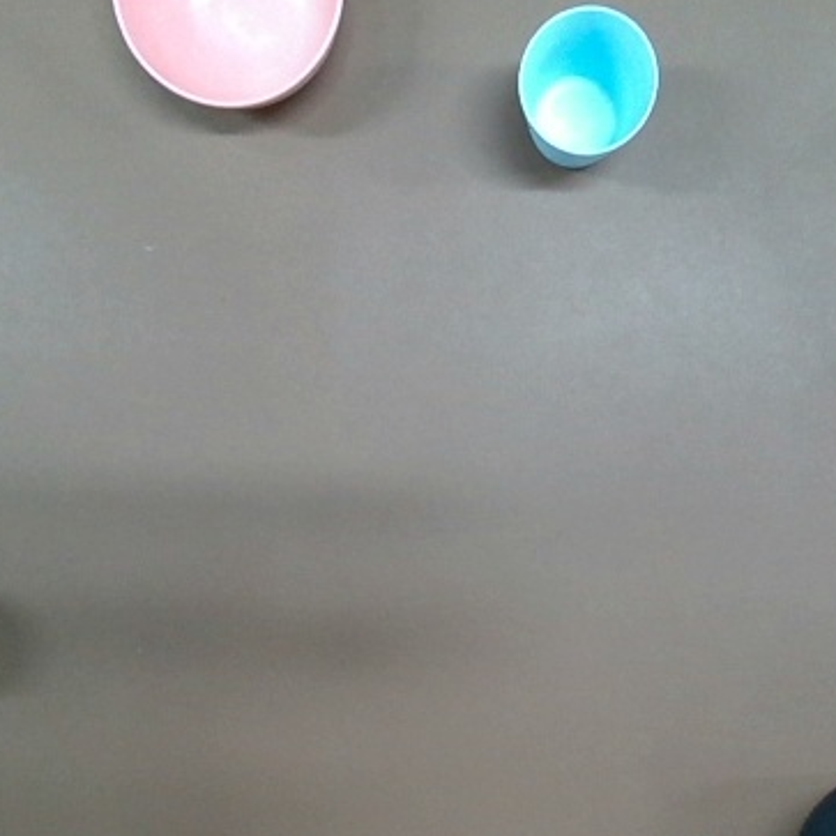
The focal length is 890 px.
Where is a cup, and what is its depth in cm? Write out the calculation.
Location: (588, 67)
Edges: (523, 106), (654, 62)
Apparent span = sqrt((654 - 523)^2 + (106 - 62)^2) = 138 px
Physical span: about 8.1 cm
Depth = focal length * physical span / apparent span = 890 * 8.1 / 138 = 52.2 cm
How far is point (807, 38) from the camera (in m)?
0.552
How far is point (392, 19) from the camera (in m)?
0.556
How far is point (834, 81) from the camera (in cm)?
55.6
